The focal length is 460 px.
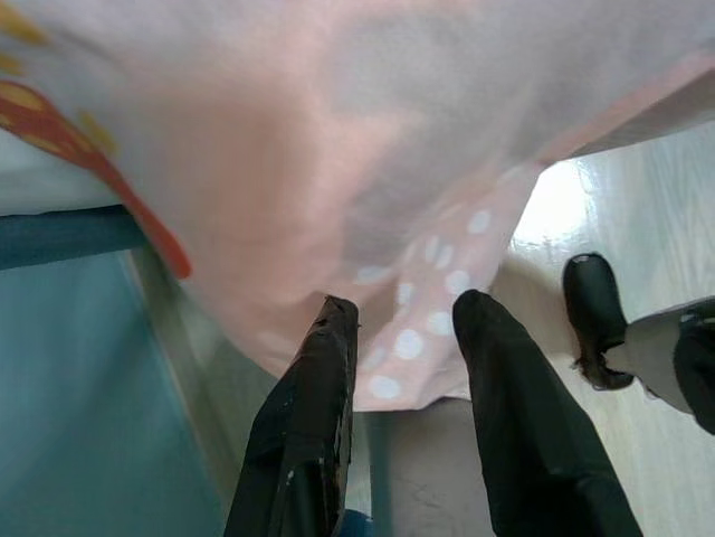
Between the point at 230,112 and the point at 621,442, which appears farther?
the point at 621,442

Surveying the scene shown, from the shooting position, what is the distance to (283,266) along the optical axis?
0.396 feet

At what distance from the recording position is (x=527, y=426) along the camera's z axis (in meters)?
0.07

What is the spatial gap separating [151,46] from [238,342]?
10.5cm

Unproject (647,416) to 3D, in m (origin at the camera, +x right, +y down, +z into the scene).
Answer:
(0.422, 0.218, 0.658)

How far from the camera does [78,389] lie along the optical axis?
1.586 ft

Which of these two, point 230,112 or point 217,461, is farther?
point 217,461

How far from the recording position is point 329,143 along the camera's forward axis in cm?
9.4

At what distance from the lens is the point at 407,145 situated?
9.8 centimetres

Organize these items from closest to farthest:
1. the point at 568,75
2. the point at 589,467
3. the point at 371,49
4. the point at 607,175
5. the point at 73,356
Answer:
the point at 589,467 < the point at 371,49 < the point at 568,75 < the point at 73,356 < the point at 607,175

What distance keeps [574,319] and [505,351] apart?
0.62 metres

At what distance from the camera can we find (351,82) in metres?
0.09

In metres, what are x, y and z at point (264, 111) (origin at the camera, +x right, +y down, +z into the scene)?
(-0.019, -0.031, 0.089)

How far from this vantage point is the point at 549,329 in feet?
2.11

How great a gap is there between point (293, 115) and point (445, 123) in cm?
3.3

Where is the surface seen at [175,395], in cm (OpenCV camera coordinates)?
(-26.1, 18.2, 64.5)

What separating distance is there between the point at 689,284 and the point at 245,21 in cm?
72.8

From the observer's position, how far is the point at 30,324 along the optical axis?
1.479 feet

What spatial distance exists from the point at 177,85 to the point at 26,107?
0.184ft

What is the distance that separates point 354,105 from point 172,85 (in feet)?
0.12

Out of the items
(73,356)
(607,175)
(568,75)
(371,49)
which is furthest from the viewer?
(607,175)

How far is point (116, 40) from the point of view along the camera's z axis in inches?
3.14

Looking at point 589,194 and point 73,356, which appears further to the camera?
point 589,194
